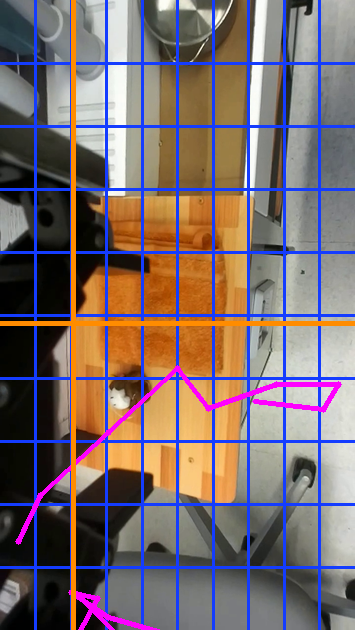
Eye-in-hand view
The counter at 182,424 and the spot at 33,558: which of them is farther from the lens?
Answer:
the counter at 182,424
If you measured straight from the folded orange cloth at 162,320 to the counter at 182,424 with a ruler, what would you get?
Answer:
around 14 centimeters
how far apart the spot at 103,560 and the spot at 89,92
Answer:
around 50 centimeters
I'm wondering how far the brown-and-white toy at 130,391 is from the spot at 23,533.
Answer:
around 41 centimeters
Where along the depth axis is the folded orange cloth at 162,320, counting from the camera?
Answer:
around 46 centimeters
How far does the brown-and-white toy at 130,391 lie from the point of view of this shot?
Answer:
around 48 centimeters
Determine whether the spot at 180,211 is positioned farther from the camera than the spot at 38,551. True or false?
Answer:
true
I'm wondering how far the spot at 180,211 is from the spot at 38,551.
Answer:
around 40 centimeters
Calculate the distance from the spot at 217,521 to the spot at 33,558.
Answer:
around 125 centimeters
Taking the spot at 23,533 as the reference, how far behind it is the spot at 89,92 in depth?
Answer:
around 38 centimeters
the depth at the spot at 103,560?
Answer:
around 12 centimeters
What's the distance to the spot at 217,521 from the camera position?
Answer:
around 115 centimeters
